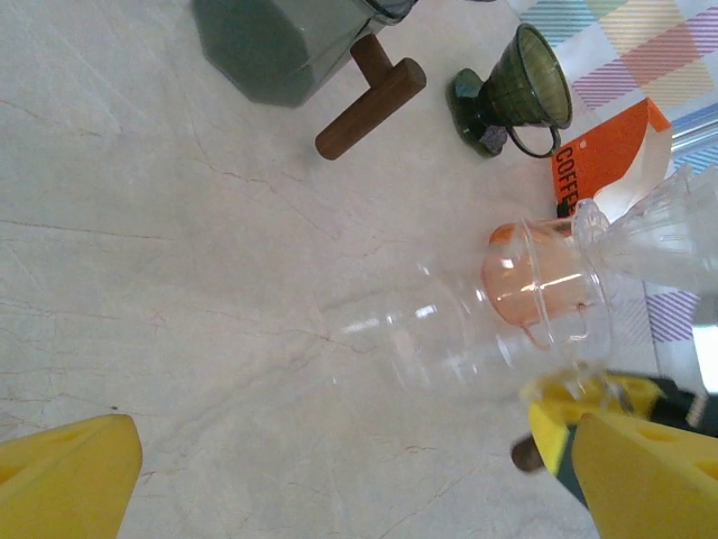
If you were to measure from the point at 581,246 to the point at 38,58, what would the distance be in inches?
14.27

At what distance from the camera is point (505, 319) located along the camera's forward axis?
1.353 ft

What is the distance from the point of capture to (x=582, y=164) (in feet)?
1.832

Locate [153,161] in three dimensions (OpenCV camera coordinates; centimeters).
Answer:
(-10.1, -5.6, 22.3)

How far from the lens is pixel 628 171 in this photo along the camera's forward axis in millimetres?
502

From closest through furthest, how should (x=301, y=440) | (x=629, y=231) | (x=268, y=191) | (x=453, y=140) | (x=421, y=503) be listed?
(x=301, y=440), (x=268, y=191), (x=421, y=503), (x=629, y=231), (x=453, y=140)

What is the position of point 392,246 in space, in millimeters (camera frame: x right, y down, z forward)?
(30, -19, 333)

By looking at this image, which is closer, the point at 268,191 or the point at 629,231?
the point at 268,191

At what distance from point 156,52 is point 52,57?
0.053m

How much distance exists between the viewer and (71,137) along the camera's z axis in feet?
0.655

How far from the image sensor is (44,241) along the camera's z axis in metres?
0.183

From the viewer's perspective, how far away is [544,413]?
0.247 meters

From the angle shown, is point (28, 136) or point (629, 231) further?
point (629, 231)

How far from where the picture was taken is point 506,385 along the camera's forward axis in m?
0.396

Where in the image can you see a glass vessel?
(449,337)

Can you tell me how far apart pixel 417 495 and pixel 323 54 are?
28.1cm

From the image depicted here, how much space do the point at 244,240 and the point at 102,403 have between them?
0.350 ft

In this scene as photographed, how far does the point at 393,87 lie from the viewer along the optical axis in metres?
0.239
